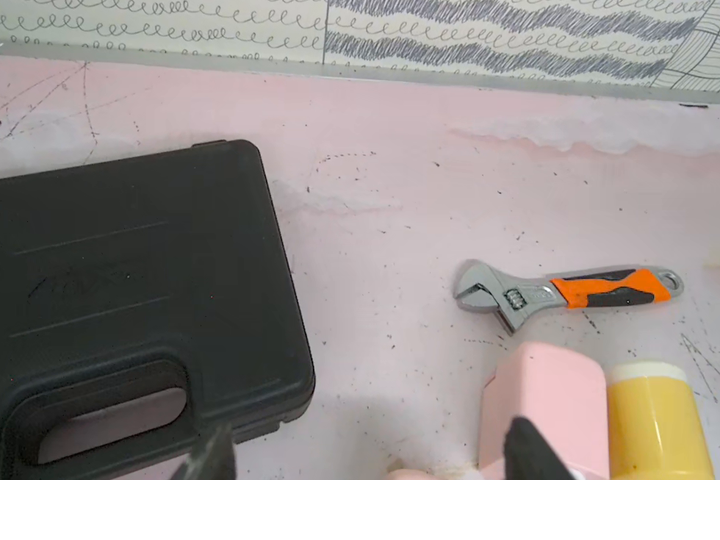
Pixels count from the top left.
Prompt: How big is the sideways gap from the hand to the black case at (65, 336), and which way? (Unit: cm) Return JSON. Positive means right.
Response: {"right_cm": -17.1}

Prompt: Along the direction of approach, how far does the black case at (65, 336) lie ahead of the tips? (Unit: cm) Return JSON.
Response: {"value_cm": 14.5}

